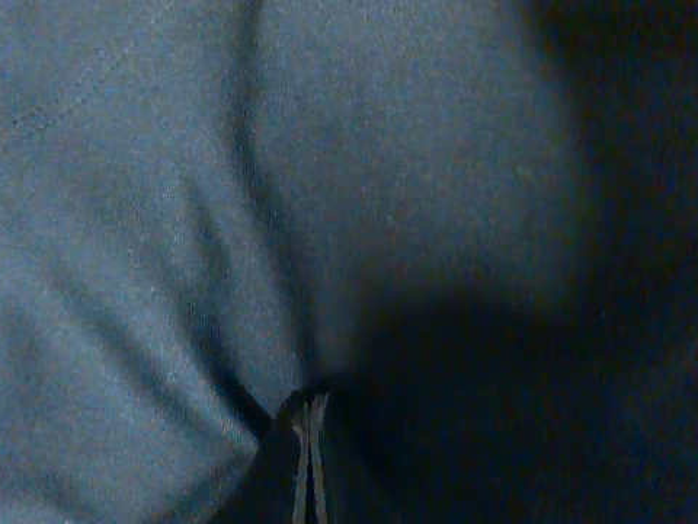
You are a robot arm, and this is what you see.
At what distance from the camera does the dark cloth at (x=140, y=219) appear? [centimetres] Answer in JSON.
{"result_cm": 10.1}
whether the surface at (x=266, y=463) is farther from the viewer than the surface at (x=73, y=379)
Answer in JSON.
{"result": false}
the depth at the surface at (x=58, y=303)? [centimetres] Answer in JSON.
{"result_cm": 10.3}
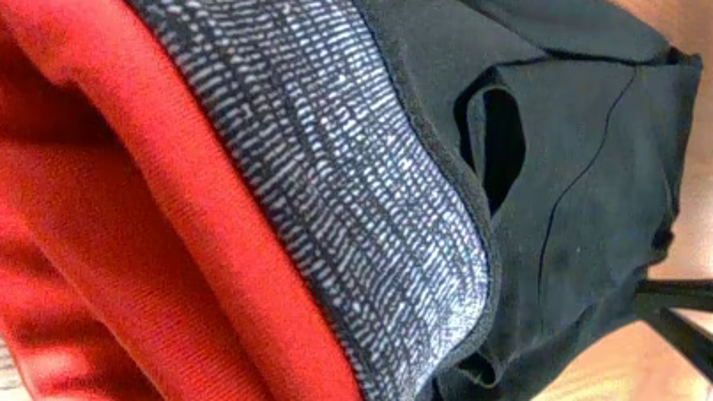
At what distance from the camera does the surface at (x=604, y=45) appear? [centimetres] Answer in JSON.
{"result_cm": 35.1}
whether the surface at (x=142, y=73) is farther from the viewer than the surface at (x=476, y=101)
Answer in JSON.
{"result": false}
the depth at the surface at (x=590, y=380)? [centimetres] Answer in JSON.
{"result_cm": 43.8}
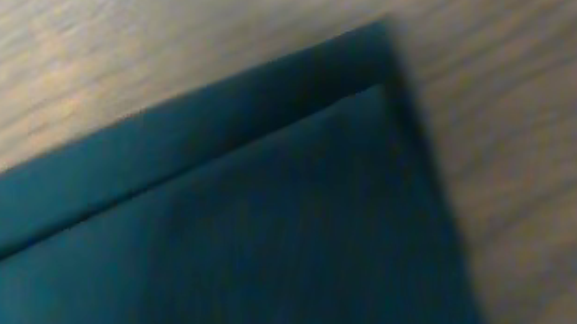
At what distance from the camera does the surface at (x=345, y=53) appear? [centimetres] Answer in JSON.
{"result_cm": 16.9}
whether the surface at (x=155, y=27) is farther from the viewer than the surface at (x=525, y=233)
Answer in JSON.
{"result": true}
the depth at the surface at (x=280, y=198)? [centimetres] Answer in JSON.
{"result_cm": 16.3}
